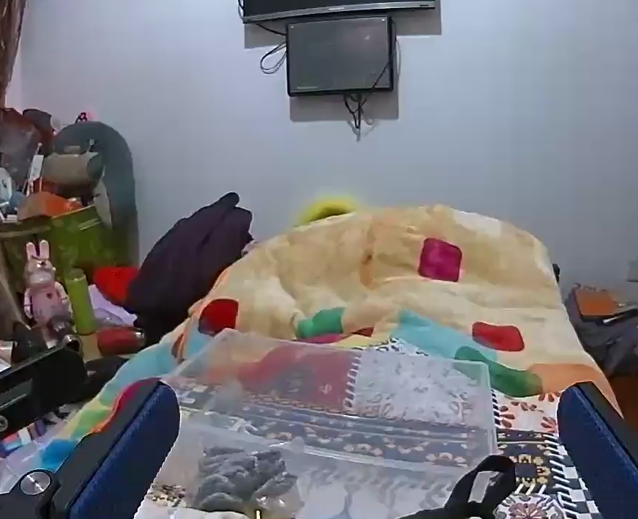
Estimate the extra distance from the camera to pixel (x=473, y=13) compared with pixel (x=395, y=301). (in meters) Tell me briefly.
Around 0.67 m, I think.

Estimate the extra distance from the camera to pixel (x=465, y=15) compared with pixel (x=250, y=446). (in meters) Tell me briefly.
Around 1.17 m, I think.

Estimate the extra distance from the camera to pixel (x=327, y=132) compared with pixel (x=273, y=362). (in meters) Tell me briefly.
Around 1.26 m, I think.

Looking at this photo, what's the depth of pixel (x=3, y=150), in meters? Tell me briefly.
About 1.77 m.

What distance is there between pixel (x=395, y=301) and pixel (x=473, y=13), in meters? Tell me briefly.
Estimated: 1.27 m.

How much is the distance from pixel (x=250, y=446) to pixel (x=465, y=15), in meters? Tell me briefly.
That's roughly 1.66 m.

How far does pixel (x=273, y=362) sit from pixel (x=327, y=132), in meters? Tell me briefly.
Best guess: 1.39 m.

